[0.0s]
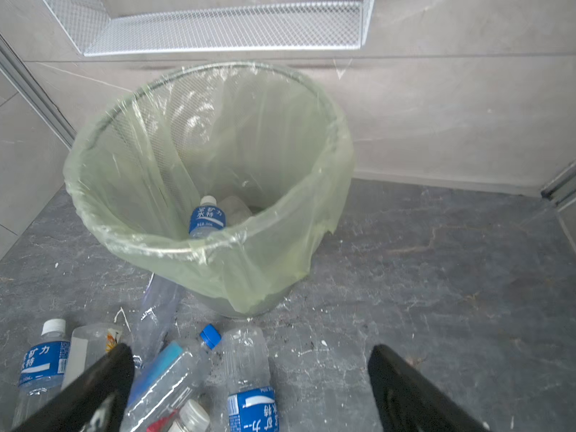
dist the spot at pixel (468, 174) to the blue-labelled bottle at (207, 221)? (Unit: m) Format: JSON {"answer_m": 0.556}
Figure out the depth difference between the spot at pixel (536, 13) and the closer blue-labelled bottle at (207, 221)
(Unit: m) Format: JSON {"answer_m": 0.069}
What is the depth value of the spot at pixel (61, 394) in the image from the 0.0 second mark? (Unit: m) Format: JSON {"answer_m": 0.059}
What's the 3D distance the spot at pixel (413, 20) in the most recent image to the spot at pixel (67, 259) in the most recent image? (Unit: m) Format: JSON {"answer_m": 0.744}
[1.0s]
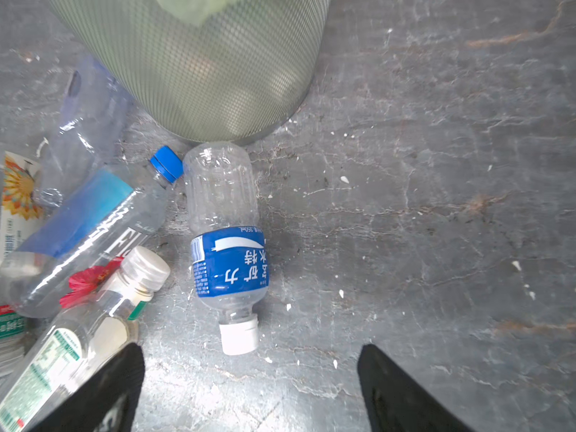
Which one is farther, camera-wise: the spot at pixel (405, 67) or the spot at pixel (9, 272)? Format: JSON {"answer": "spot at pixel (405, 67)"}
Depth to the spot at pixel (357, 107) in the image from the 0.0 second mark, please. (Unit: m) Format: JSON {"answer_m": 0.483}
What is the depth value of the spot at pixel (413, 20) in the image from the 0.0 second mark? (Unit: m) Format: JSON {"answer_m": 0.377}
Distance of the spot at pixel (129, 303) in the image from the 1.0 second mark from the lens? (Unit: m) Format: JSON {"answer_m": 0.188}
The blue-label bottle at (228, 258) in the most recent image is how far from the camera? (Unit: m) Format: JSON {"answer_m": 0.176}
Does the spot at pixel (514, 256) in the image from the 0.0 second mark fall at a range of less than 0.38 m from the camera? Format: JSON {"answer": false}
